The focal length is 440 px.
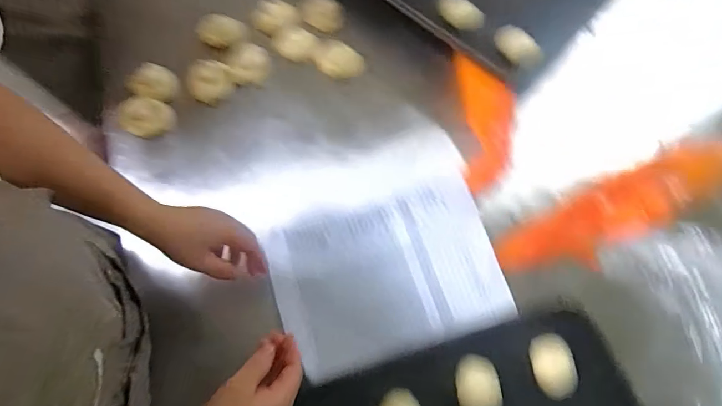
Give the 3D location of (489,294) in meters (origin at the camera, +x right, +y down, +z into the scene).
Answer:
(0.167, 0.119, 0.566)

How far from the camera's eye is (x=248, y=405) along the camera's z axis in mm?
372

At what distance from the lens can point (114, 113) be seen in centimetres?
61.6

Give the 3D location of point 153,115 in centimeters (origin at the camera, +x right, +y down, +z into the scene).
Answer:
(-29.8, -12.5, 62.8)

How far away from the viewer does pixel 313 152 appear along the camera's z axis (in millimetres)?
677

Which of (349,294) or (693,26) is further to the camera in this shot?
(693,26)

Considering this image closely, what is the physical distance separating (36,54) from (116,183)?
0.41 m

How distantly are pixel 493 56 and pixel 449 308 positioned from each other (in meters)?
0.39

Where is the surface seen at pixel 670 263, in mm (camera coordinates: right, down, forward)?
(410, 80, 578)

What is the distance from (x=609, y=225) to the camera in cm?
61.7

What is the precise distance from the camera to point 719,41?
88.4cm

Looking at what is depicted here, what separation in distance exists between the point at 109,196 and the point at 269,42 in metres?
0.39

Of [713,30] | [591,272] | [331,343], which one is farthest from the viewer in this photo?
[713,30]

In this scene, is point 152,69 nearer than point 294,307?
No

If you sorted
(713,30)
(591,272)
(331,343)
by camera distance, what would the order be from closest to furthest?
1. (331,343)
2. (591,272)
3. (713,30)

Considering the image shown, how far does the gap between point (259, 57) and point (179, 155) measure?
19.1 cm

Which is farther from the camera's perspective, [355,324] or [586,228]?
[586,228]

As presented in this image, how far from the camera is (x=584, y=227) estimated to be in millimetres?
628

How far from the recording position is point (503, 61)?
67.8 centimetres

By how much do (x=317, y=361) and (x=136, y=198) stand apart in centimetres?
28.7

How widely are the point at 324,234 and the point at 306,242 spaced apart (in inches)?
1.01

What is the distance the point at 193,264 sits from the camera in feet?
1.45

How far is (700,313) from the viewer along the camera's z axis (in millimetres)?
545
